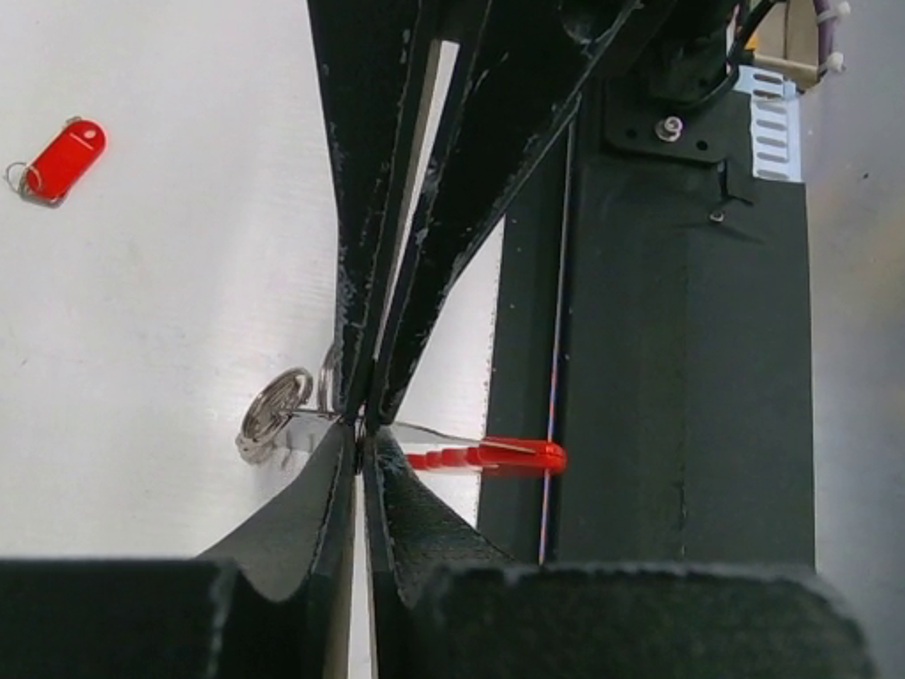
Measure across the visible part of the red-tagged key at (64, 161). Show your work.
Physical span: about 5.3 cm
Endpoints: (21, 194), (104, 131)
Apparent span = sqrt((104 - 21)^2 + (194 - 131)^2) = 104 px
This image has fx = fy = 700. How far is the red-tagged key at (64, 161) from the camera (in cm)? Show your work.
Distance = focal length * physical span / apparent span = 700 * 5.3 / 104 = 35.7 cm
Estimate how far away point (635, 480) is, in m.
0.337
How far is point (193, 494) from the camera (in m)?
0.321
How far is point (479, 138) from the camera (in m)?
0.094
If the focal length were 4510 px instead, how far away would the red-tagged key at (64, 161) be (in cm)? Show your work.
Distance = focal length * physical span / apparent span = 4510 * 5.3 / 104 = 229.8 cm
